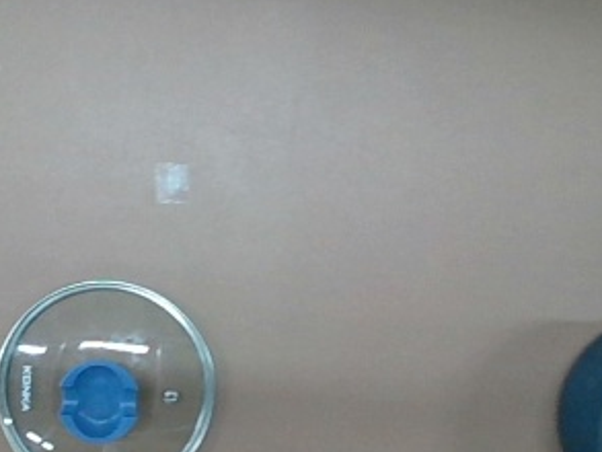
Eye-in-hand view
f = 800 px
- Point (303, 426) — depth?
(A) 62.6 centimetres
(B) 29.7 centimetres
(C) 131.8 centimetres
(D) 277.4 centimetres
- (A) 62.6 centimetres
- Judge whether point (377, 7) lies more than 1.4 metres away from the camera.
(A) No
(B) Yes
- (A) No
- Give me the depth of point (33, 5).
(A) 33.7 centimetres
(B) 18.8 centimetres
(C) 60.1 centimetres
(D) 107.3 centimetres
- (C) 60.1 centimetres
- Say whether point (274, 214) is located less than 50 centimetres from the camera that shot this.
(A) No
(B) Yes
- (A) No
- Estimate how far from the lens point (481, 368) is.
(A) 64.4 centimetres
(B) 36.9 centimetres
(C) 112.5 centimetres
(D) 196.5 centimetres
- (A) 64.4 centimetres
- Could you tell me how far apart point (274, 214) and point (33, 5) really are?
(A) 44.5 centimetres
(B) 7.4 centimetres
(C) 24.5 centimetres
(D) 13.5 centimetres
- (C) 24.5 centimetres
